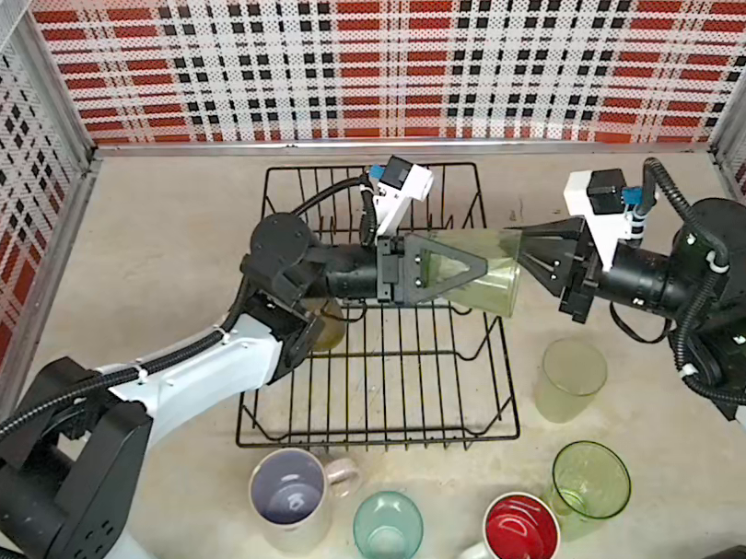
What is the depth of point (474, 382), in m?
0.943
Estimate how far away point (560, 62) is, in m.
1.163
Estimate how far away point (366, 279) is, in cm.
65.7
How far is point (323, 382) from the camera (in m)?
0.923
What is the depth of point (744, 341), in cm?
56.0
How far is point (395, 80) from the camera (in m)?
1.190
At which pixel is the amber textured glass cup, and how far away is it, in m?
(330, 334), 0.941 m
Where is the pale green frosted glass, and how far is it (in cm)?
(563, 391), 82.9 cm
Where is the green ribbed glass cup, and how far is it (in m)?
(504, 250), 0.682 m
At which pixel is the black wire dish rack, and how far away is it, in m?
(437, 372), 0.929 m
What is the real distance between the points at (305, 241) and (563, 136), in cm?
81.0
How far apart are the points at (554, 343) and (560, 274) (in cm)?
23.0
